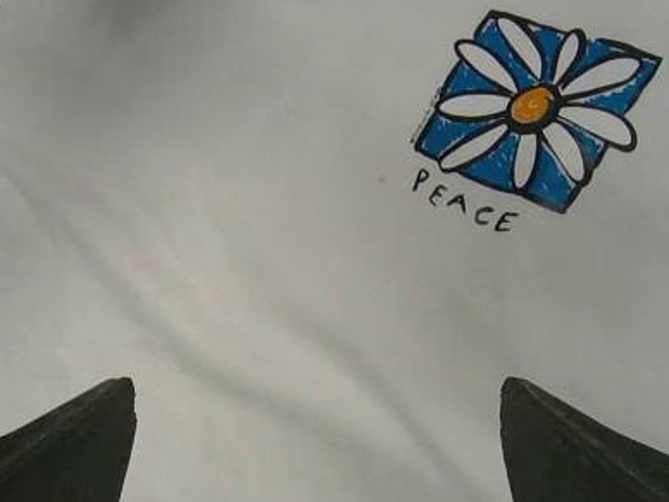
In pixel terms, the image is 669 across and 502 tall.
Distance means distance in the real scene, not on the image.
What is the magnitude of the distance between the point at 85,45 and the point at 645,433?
0.357 m

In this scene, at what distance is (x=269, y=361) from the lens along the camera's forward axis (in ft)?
1.014

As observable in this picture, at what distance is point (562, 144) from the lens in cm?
27.3

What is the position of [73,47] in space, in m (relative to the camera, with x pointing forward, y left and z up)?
(0.408, 0.155, 0.120)

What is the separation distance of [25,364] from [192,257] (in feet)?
0.415

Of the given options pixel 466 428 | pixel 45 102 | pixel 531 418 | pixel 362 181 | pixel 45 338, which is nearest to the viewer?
pixel 531 418

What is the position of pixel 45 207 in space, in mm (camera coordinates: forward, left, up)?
(390, 167, 25)

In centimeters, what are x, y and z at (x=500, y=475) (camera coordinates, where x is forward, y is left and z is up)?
(25.6, -6.4, -8.6)

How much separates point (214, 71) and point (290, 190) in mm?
83

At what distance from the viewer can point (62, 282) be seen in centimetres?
37.4

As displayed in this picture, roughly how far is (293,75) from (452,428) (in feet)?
0.598

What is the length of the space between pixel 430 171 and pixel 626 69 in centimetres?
8.4

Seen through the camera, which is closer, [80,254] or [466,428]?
[466,428]

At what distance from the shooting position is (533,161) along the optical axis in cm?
27.7

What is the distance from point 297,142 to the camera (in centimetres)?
32.7

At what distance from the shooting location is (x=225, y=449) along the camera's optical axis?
0.311 meters

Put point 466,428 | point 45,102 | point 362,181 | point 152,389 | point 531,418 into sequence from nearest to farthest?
point 531,418
point 466,428
point 362,181
point 152,389
point 45,102

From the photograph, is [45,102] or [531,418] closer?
[531,418]

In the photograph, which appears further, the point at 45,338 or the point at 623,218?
the point at 45,338

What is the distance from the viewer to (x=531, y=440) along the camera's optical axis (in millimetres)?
126

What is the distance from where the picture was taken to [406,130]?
0.997ft

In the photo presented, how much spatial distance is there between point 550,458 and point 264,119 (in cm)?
25.4

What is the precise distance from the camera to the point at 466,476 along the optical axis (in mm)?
261
